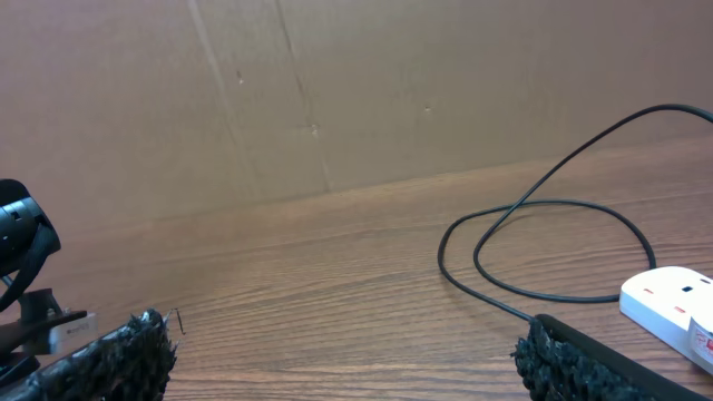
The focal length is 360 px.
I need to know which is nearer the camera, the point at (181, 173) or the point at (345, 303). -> The point at (345, 303), by the look of it.
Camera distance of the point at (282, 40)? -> The camera is 568 mm from the point at (282, 40).
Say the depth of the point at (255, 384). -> I'd estimate 317 mm.
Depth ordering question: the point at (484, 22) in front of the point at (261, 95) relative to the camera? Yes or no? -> yes
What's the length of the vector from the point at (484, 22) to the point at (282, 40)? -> I get 305 mm.
